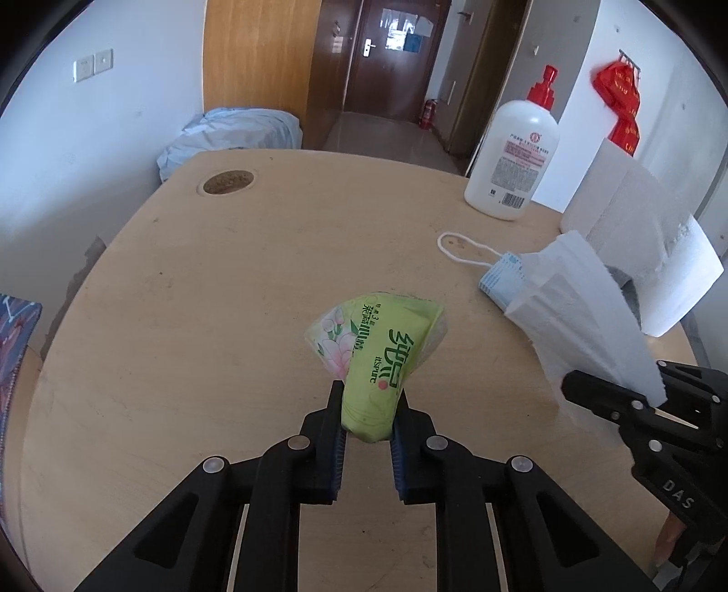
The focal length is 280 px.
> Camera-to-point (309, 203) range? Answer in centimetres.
23.9 cm
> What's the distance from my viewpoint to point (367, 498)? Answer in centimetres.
11.2 cm
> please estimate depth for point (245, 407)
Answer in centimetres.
12.8 cm
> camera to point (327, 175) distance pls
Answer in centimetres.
27.7 cm
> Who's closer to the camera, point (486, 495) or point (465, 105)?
point (486, 495)
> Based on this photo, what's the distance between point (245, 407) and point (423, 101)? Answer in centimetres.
391.0 cm
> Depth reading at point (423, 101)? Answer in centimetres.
274.1 cm
